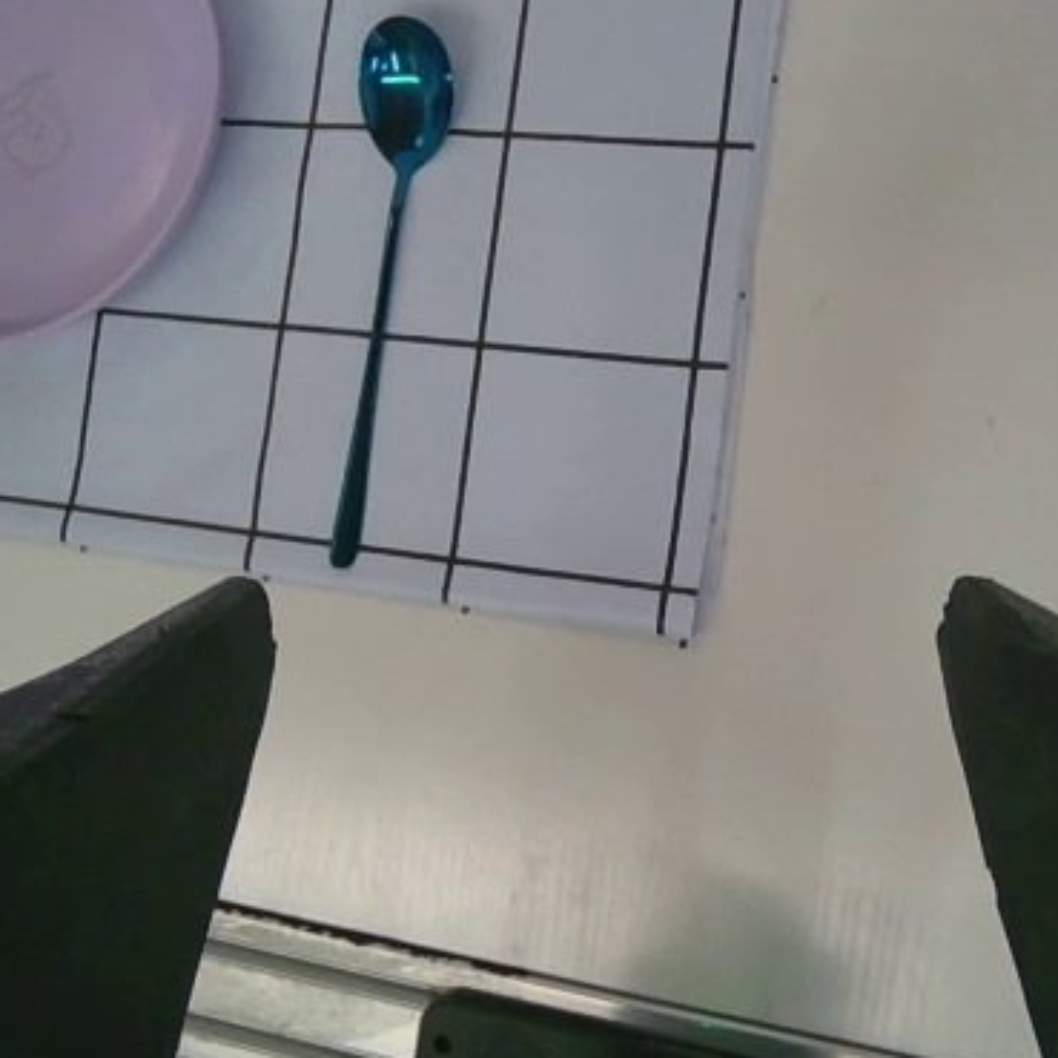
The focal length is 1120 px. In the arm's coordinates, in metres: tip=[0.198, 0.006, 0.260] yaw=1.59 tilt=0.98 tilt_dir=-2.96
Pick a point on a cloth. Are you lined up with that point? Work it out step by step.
Cloth: pixel (609, 216)
Going straight down, the gripper lands at: (777, 567)
Offset right in the image: about -0.061 m
Offset up in the image: about 0.131 m
Image right, in the arm's axes = (cos(yaw), sin(yaw)) = (cos(1.59), sin(1.59)) = (-0.019, 1.000)
Image up, in the arm's axes = (-sin(yaw), cos(yaw)) = (-1.000, -0.019)
Move = offset right * image right + offset up * image up = -0.061 * (-0.019, 1.000) + 0.131 * (-1.000, -0.019) = (-0.130, -0.063) m
Goal = tip + move = (0.198, 0.006) + (-0.130, -0.063) = (0.068, -0.057) m
Length of the move = sqrt((-0.130)^2 + (-0.063)^2) = 0.144 m
Lined up (within 0.02 m)? 0.144 >= 0.02, so no
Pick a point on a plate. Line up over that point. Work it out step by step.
Plate: pixel (7, 101)
Going straight down, the gripper lands at: (777, 567)
Offset right in the image: about -0.321 m
Offset up in the image: about 0.197 m
Image right, in the arm's axes = (cos(yaw), sin(yaw)) = (cos(1.59), sin(1.59)) = (-0.019, 1.000)
Image up, in the arm's axes = (-sin(yaw), cos(yaw)) = (-1.000, -0.019)
Move = offset right * image right + offset up * image up = -0.321 * (-0.019, 1.000) + 0.197 * (-1.000, -0.019) = (-0.191, -0.325) m
Goal = tip + move = (0.198, 0.006) + (-0.191, -0.325) = (0.007, -0.319) m
Length of the move = sqrt((-0.191)^2 + (-0.325)^2) = 0.377 m
Lined up before the move (within 0.02 m)? 0.377 >= 0.02, so no
